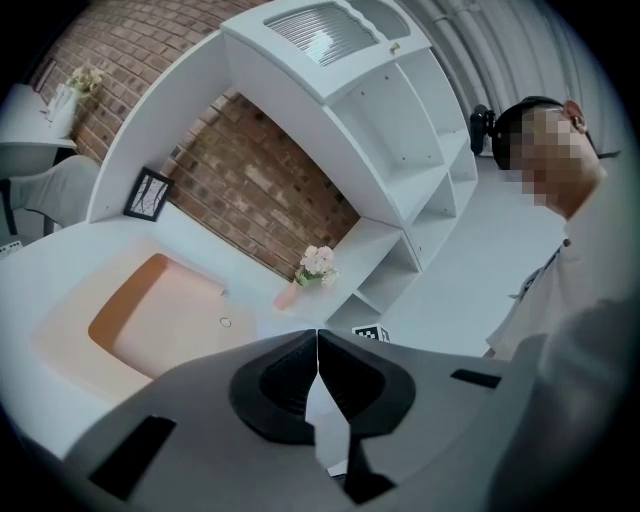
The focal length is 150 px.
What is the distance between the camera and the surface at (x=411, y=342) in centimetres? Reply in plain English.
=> Looking through the camera, the surface at (x=411, y=342) is about 50.2 cm away.
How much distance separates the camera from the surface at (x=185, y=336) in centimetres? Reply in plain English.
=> The surface at (x=185, y=336) appears at a camera distance of 21.5 cm.
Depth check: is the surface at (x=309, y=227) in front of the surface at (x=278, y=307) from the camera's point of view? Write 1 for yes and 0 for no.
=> 0
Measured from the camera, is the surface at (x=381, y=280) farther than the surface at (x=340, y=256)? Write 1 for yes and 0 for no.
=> 1
